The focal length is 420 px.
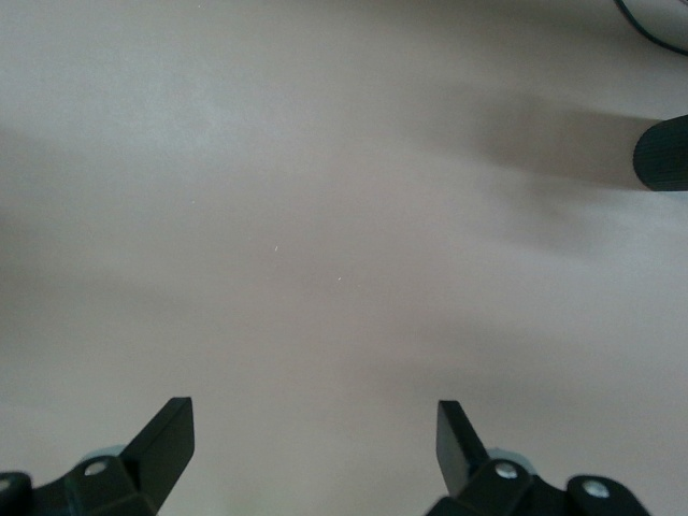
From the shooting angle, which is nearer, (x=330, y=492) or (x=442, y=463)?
(x=442, y=463)

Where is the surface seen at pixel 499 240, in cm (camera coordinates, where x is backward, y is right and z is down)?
(-58.2, 21.4, -2.7)

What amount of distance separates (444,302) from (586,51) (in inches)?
15.16

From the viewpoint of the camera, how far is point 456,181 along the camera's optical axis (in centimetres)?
57.0

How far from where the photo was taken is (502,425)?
0.620 m

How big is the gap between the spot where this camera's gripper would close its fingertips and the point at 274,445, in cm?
52.2

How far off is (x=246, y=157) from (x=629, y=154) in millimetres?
524

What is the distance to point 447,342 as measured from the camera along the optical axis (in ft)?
1.977

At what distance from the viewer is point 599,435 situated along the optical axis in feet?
2.042

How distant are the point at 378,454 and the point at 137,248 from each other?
18.33 inches

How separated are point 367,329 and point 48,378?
1.567 ft

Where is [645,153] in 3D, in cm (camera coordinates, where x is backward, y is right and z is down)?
(-54.1, 39.3, -14.0)

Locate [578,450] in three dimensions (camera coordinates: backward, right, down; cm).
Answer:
(-62.6, 35.3, 29.1)

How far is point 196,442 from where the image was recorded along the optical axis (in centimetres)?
62.6

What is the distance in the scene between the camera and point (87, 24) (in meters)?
0.542

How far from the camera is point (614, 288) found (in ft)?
1.940

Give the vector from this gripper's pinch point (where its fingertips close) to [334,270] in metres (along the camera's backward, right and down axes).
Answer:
(-0.424, -0.006, -0.045)

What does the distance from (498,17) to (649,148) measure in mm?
260

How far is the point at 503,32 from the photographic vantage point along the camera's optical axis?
54.3 centimetres

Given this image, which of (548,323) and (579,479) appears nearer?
(579,479)

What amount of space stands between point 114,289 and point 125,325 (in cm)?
5.4

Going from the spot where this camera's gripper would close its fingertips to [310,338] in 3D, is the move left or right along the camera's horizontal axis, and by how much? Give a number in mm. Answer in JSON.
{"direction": "left", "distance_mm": 42}

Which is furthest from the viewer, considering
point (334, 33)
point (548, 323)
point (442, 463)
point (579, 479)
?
point (548, 323)

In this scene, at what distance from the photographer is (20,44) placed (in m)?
0.545

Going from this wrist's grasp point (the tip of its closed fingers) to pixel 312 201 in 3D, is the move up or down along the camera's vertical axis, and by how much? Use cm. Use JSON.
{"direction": "up", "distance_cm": 14.0}

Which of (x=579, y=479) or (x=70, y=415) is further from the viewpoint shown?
(x=70, y=415)

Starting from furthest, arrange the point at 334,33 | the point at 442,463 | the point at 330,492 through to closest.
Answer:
the point at 330,492 > the point at 334,33 > the point at 442,463
